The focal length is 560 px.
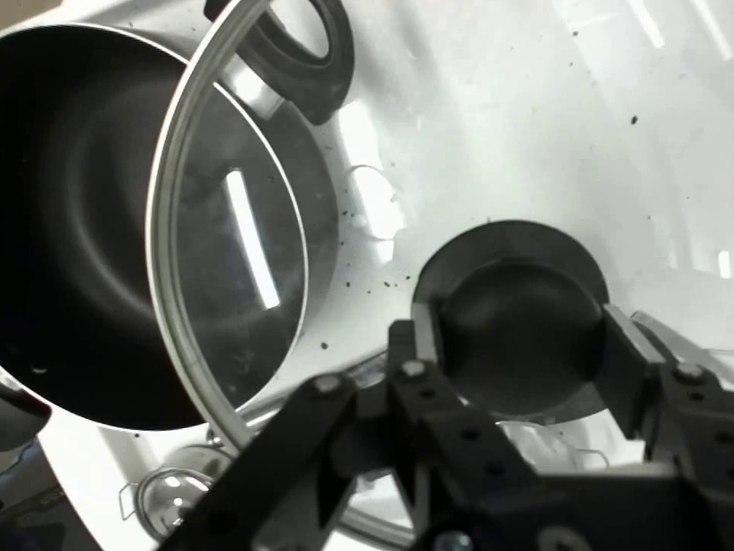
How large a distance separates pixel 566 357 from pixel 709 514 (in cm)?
8.3

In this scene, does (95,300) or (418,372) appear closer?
(418,372)

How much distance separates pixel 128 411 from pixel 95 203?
166 mm

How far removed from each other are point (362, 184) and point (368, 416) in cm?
29.7

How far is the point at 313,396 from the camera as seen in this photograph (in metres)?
0.115

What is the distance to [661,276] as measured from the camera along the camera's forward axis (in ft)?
1.214

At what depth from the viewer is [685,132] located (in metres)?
0.336

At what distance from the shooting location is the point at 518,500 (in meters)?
0.079

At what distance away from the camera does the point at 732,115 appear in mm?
327

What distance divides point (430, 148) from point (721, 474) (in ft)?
1.037

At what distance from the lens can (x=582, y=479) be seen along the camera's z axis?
93 millimetres

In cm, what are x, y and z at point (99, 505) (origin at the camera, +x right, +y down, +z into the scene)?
(-26.8, 23.2, 58.9)

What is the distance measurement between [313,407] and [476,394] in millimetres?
67

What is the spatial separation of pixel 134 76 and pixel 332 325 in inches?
9.02

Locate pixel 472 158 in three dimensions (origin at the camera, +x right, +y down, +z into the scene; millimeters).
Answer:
(71, -78, 373)

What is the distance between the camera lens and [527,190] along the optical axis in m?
0.371

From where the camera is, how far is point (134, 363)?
1.455 ft

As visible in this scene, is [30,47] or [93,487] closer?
[30,47]

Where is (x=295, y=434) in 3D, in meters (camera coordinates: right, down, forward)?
(-0.013, 0.029, 0.104)

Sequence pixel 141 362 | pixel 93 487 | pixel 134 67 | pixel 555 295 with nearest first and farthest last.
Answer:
pixel 555 295
pixel 134 67
pixel 141 362
pixel 93 487

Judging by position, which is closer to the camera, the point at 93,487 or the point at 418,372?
the point at 418,372

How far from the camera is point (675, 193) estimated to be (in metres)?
0.351

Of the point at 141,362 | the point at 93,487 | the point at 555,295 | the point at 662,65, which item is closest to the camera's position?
the point at 555,295
